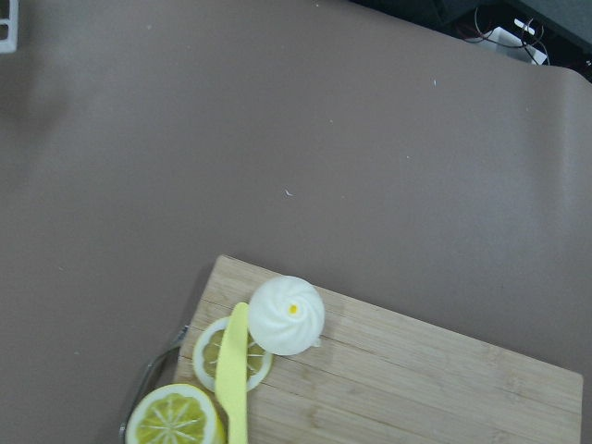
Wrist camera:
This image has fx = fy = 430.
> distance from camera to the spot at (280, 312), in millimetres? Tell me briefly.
The spot at (280, 312) lies at roughly 307 millimetres from the camera.
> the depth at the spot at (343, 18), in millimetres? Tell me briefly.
From the viewpoint of this photo, the spot at (343, 18) is 488 millimetres away.
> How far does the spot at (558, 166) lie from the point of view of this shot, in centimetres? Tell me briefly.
Looking through the camera, the spot at (558, 166) is about 46 centimetres away.
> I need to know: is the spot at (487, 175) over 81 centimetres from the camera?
Nope.
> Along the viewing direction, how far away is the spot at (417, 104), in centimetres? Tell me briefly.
In camera coordinates, the spot at (417, 104) has a depth of 46 centimetres.
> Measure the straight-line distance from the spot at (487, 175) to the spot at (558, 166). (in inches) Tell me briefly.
A string stretched from the spot at (487, 175) to the spot at (558, 166) would measure 3 inches.
